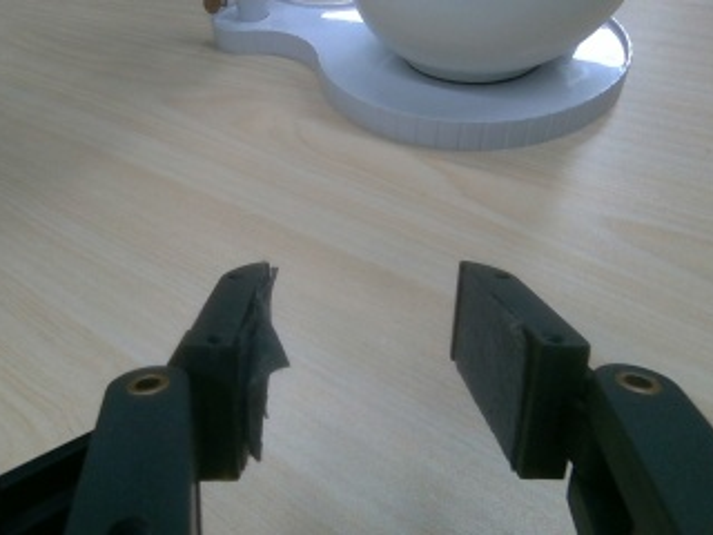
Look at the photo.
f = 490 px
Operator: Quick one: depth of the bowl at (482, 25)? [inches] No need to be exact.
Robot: 8 in.
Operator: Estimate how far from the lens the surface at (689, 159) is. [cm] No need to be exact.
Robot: 22 cm.
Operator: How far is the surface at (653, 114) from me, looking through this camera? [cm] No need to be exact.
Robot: 25 cm.
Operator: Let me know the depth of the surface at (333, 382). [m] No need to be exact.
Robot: 0.16 m.
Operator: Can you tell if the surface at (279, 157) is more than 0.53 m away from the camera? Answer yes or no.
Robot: No.
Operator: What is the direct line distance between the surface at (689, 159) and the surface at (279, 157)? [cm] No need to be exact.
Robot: 19 cm.
